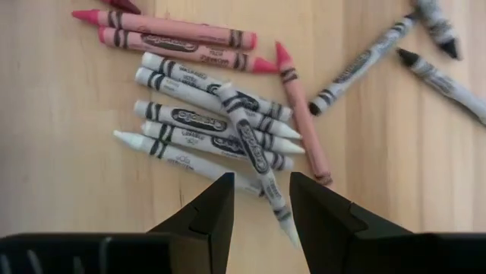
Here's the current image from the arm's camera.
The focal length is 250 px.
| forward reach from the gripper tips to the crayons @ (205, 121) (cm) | 2.9 |
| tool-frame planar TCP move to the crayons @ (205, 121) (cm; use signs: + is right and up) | [-3.0, +1.8] |
